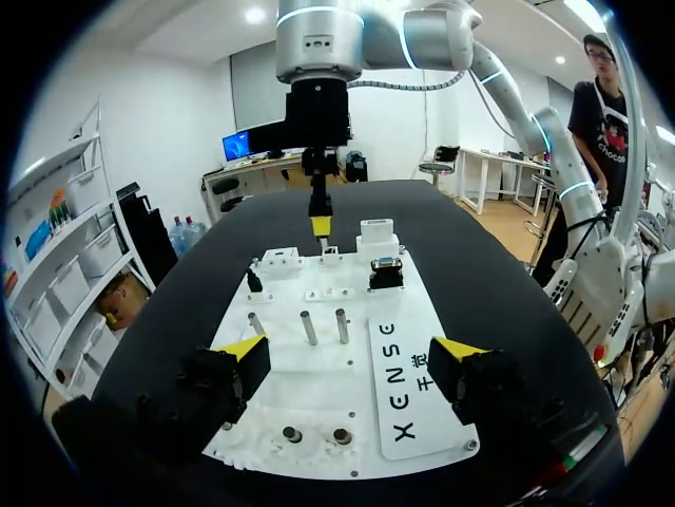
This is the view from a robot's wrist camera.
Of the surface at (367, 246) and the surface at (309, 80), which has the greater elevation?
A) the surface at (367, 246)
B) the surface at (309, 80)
B
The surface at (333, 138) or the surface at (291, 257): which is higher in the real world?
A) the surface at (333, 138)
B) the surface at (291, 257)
A
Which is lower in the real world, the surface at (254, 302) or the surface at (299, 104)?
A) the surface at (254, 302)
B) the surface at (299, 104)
A
